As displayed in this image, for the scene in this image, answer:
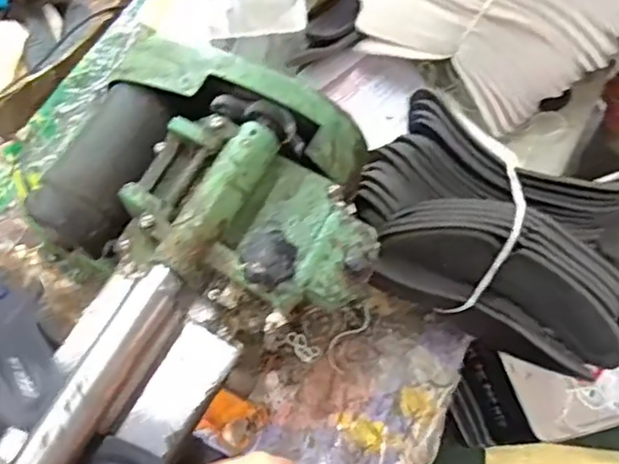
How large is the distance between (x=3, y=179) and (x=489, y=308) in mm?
572

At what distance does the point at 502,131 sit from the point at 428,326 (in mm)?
264

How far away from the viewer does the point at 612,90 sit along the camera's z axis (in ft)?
3.024

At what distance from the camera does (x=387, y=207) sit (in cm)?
61.6

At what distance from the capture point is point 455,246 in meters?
0.589

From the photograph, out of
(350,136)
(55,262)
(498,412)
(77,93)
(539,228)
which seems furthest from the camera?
(498,412)

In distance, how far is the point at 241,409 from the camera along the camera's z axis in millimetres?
636

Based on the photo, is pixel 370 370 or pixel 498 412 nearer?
pixel 370 370

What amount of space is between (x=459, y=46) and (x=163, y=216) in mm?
445

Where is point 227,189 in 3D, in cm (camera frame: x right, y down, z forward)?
(-6.4, -3.1, 44.2)

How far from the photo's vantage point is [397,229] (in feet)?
1.874

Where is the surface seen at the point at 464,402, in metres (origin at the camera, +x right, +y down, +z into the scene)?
(0.294, 0.343, 1.252)

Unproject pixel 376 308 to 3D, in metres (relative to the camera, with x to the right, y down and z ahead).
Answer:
(0.067, 0.086, 0.677)

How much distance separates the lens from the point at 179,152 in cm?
48.8

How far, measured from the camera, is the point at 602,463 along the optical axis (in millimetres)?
1338

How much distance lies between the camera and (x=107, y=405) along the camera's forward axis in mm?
387

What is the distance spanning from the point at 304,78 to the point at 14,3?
0.786 m

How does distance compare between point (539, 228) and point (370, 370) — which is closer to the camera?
point (539, 228)

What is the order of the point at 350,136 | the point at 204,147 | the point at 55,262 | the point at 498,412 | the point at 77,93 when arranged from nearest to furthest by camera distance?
the point at 204,147
the point at 350,136
the point at 55,262
the point at 77,93
the point at 498,412

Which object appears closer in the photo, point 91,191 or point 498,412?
point 91,191

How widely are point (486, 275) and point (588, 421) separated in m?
0.597

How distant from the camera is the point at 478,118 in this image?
2.586 ft

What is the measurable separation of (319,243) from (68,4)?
109.5 cm
